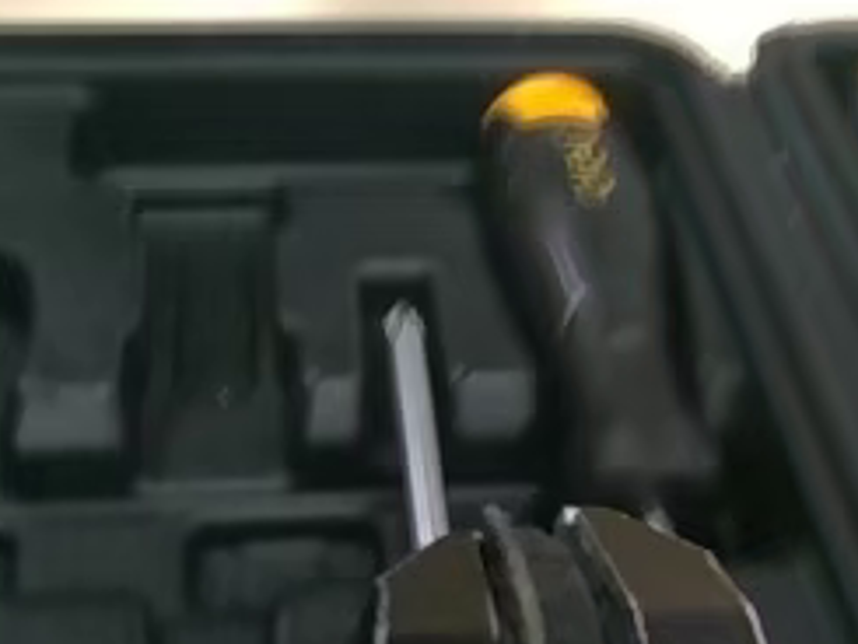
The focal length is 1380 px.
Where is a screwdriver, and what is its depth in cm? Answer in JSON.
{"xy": [565, 180], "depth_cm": 20.1}
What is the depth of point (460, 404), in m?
0.182
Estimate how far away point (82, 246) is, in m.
0.195
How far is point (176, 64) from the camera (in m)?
0.219
